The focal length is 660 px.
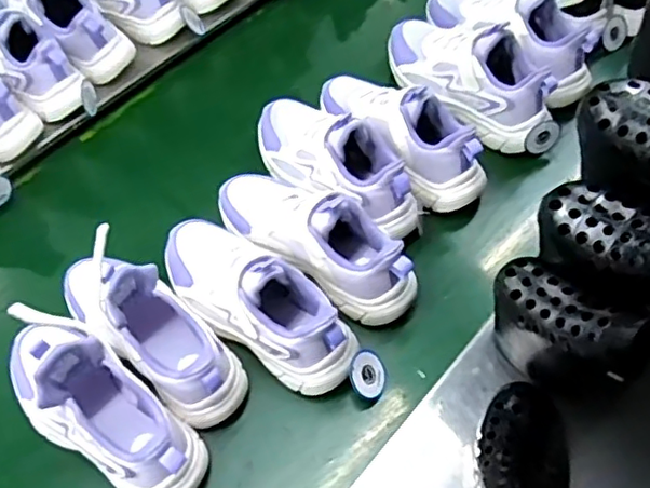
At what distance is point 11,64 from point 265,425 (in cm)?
53.0

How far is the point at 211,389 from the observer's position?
1.882ft

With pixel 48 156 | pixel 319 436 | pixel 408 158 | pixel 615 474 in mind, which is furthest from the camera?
pixel 48 156

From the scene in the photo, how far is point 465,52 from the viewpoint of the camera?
0.797 metres

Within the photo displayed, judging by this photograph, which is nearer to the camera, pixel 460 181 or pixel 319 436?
pixel 319 436

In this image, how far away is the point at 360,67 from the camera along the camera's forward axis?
0.904m

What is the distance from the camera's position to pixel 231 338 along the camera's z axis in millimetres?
685

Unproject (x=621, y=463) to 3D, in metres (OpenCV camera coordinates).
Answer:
(0.262, 0.194, 0.585)

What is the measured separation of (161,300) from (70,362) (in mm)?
96

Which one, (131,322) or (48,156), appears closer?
(131,322)

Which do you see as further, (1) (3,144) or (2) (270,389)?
(1) (3,144)

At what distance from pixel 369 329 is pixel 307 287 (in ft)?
0.329

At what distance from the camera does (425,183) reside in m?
0.757

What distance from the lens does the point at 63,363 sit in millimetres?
573

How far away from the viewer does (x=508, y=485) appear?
1.644 ft

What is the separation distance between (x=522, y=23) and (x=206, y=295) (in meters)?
0.508

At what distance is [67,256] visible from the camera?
76.4cm

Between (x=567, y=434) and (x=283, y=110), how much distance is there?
1.564 ft

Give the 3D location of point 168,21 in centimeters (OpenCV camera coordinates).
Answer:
(-21.1, -30.1, 89.6)

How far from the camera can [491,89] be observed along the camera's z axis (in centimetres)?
77.5

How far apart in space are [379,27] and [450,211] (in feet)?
1.124

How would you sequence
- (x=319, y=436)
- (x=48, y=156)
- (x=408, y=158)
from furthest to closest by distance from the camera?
(x=48, y=156) → (x=408, y=158) → (x=319, y=436)

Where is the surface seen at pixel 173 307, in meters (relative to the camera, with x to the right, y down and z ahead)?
(-0.142, 0.059, 0.621)
